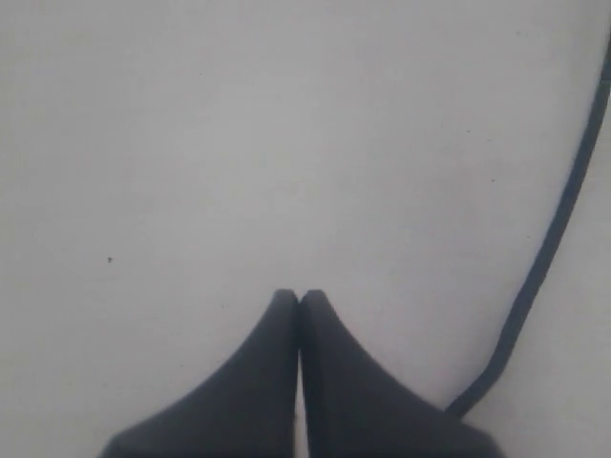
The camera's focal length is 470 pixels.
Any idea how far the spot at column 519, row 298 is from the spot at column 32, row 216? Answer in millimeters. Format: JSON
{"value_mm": 281}
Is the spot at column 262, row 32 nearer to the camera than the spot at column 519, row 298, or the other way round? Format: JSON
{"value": "spot at column 519, row 298"}
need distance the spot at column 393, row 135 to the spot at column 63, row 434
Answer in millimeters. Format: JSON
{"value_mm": 230}
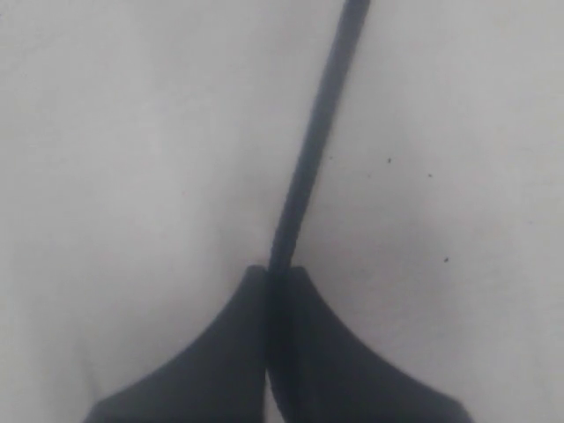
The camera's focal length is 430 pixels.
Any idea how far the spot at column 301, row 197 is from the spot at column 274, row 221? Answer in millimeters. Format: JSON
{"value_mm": 11}
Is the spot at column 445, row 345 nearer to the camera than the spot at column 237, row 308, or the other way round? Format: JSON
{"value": "spot at column 237, row 308"}
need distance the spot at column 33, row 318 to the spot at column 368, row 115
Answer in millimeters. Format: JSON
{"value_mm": 125}
